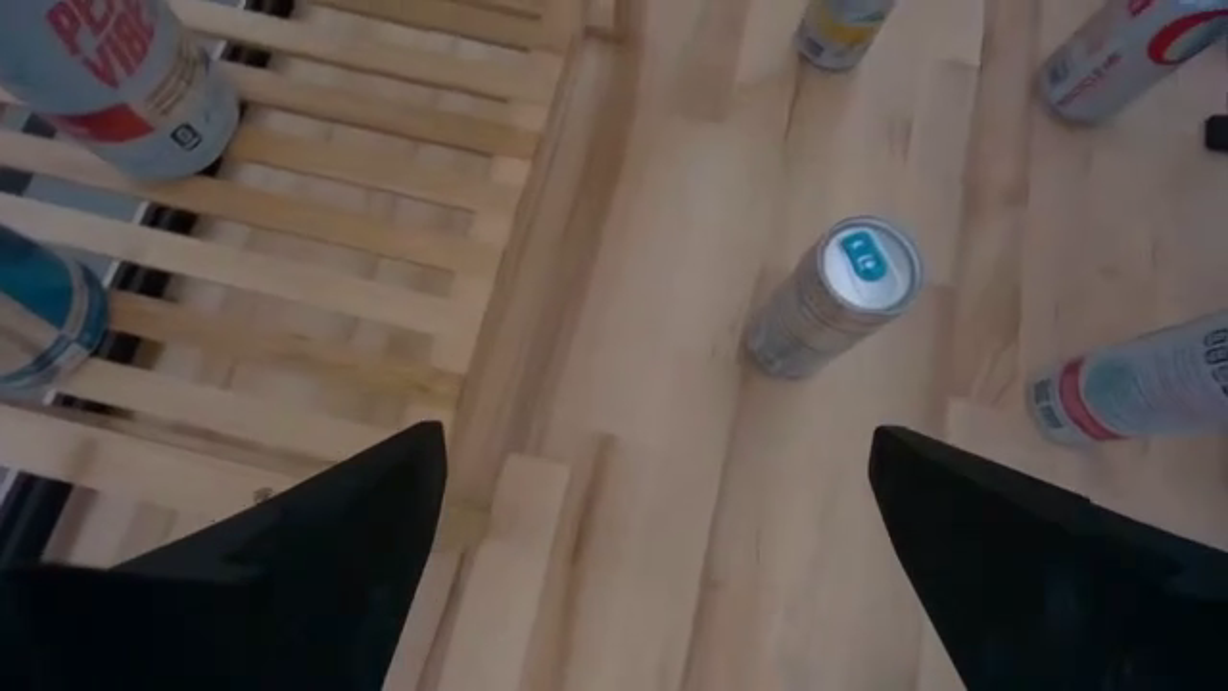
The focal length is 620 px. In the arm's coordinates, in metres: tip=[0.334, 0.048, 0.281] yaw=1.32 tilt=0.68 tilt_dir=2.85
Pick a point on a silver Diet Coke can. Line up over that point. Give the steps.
Silver Diet Coke can: at (1140, 390)
Spot straight below the gripper: (625, 537)
Error right in the picture ≈ 0.277 m
Error up in the picture ≈ 0.070 m
Picture right, in the arm's axes = (cos(yaw), sin(yaw)) = (cos(1.32), sin(1.32)) = (0.248, 0.969)
Picture up, in the arm's axes = (-sin(yaw), cos(yaw)) = (-0.969, 0.248)
Move = error right × picture right + error up × picture up = 0.277 × (0.248, 0.969) + 0.070 × (-0.969, 0.248) = (0.001, 0.286) m
Target = tip + move = (0.334, 0.048) + (0.001, 0.286) = (0.335, 0.334) m
Length of the move = √(0.001² + 0.286²) = 0.286 m
Lined up to begin with (within 0.02 m)? 0.286 ≥ 0.02, so no
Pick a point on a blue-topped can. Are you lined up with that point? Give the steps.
Blue-topped can: at (52, 296)
Spot straight below the gripper: (625, 537)
Error right in the picture ≈ -0.199 m
Error up in the picture ≈ 0.069 m
Picture right, in the arm's axes = (cos(yaw), sin(yaw)) = (cos(1.32), sin(1.32)) = (0.248, 0.969)
Picture up, in the arm's axes = (-sin(yaw), cos(yaw)) = (-0.969, 0.248)
Move = error right × picture right + error up × picture up = -0.199 × (0.248, 0.969) + 0.069 × (-0.969, 0.248) = (-0.116, -0.176) m
Target = tip + move = (0.334, 0.048) + (-0.116, -0.176) = (0.218, -0.128) m
Length of the move = √((-0.116)² + (-0.176)²) = 0.211 m
Lined up (within 0.02 m)? 0.211 ≥ 0.02, so no
